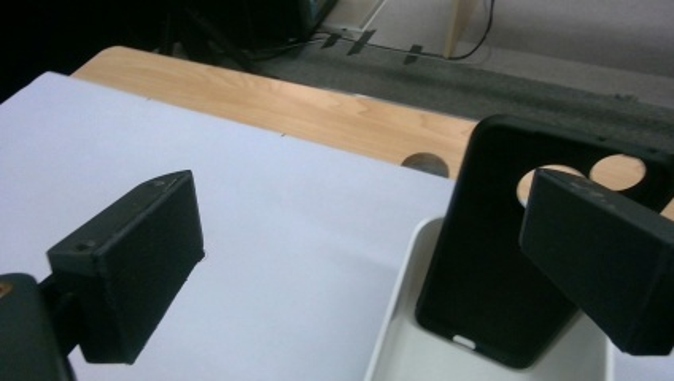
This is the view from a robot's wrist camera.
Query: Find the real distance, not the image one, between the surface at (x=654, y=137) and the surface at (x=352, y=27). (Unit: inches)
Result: 50.7 inches
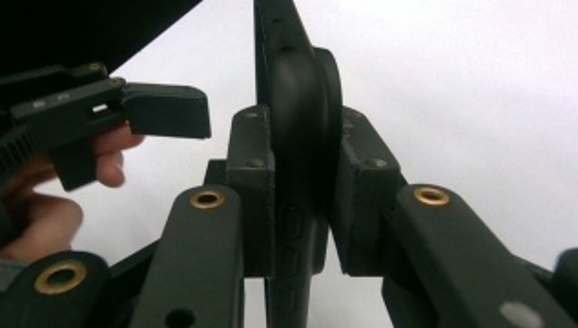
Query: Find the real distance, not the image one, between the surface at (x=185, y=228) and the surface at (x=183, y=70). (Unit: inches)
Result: 15.5 inches
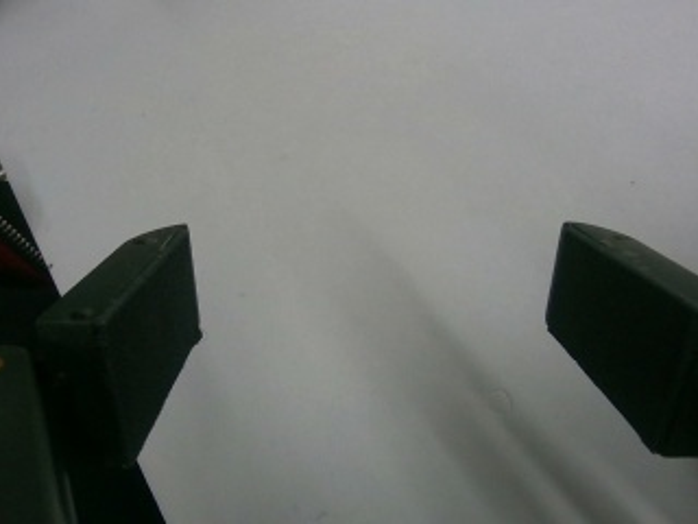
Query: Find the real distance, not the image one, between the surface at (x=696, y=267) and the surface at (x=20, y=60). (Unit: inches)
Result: 13.1 inches
